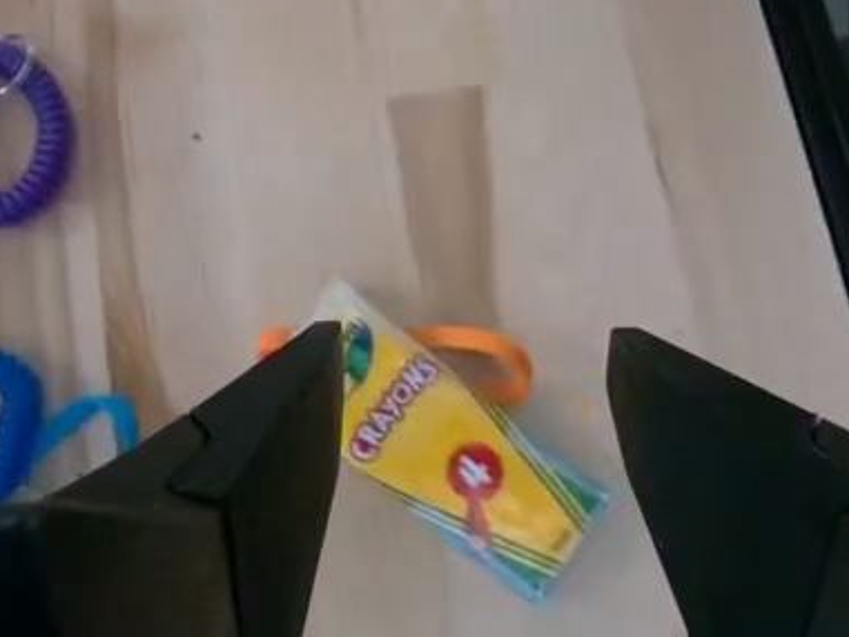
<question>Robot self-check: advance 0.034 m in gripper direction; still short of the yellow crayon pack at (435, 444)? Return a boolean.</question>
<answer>True</answer>
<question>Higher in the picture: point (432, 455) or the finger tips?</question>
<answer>The finger tips</answer>
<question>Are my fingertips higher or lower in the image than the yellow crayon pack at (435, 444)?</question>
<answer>Higher</answer>
